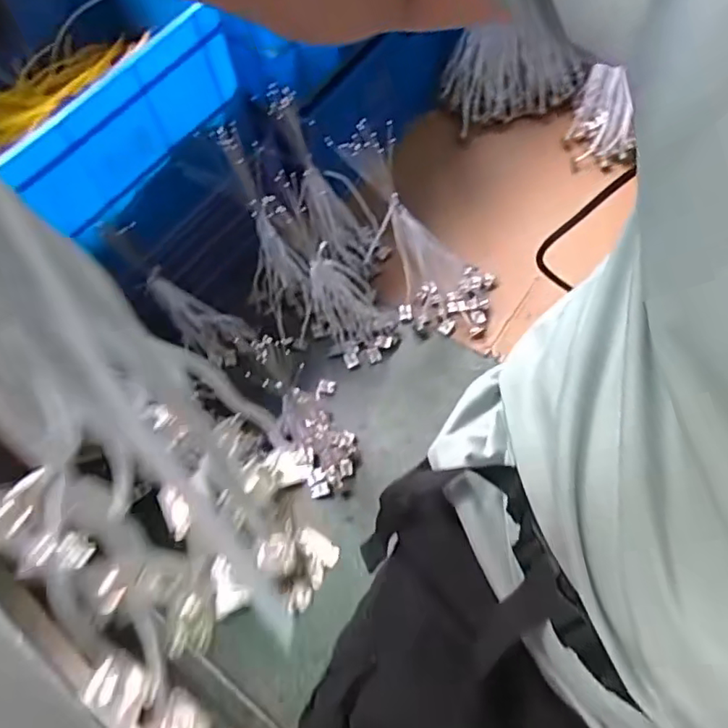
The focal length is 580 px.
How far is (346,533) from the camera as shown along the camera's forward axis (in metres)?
1.10

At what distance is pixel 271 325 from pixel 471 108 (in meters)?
0.79

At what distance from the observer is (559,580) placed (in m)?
0.29

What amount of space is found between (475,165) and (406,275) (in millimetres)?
393

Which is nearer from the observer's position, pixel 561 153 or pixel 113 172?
pixel 113 172

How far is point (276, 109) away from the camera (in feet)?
3.24

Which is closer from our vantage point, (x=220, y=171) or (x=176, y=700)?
(x=176, y=700)

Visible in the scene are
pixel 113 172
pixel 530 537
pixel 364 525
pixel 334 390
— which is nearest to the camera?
pixel 530 537

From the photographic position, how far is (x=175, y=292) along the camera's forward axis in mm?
1123

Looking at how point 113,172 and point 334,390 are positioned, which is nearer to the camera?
point 113,172

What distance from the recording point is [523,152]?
1489 mm

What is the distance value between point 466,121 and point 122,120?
93.7 centimetres

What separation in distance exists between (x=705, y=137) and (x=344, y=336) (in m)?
1.14

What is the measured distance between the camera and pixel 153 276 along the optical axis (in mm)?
1030

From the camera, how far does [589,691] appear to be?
30.6 centimetres

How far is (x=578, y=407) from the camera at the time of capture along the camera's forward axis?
0.29 m

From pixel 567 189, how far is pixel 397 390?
704 mm

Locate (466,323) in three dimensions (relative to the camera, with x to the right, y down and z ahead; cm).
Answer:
(22.8, -9.0, 129.4)

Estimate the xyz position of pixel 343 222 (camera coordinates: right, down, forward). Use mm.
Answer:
(-47, -326, 1335)

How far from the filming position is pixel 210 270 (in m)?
1.26

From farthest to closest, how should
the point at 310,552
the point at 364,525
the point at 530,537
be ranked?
the point at 364,525
the point at 310,552
the point at 530,537

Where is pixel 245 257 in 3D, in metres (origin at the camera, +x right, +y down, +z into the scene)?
(-0.269, -0.241, 1.318)

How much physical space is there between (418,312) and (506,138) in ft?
1.79
